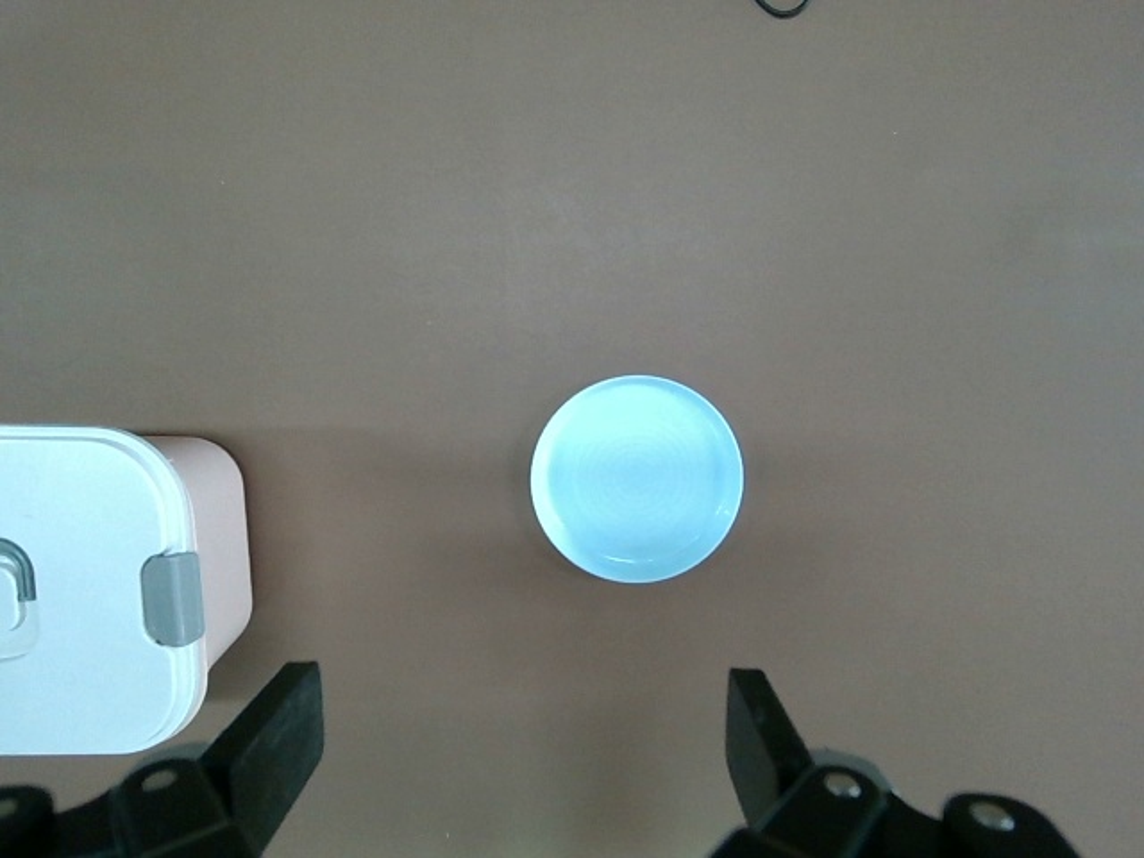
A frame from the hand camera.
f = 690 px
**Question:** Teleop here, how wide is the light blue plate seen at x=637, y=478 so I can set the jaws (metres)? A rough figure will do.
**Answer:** It measures about 0.19 m.

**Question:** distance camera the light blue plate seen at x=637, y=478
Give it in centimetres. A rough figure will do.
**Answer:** It's roughly 61 cm from the lens.

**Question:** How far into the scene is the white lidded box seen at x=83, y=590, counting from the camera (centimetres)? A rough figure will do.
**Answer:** Somewhere near 48 cm.

